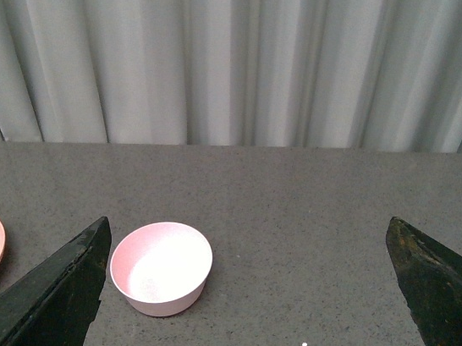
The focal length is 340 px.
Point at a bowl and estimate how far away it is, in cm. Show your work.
Location: (162, 267)
Edges: (128, 301), (198, 231)
Size in pixels = √((198 − 128)² + (301 − 231)²) = 99 px
Actual size ≈ 11.8 cm
Distance from the camera = focal length × actual size ÷ size in pixels = 340 × 11.8 ÷ 99 = 40.5 cm
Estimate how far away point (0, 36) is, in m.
0.616
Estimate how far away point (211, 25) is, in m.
0.607
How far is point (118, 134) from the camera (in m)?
0.740
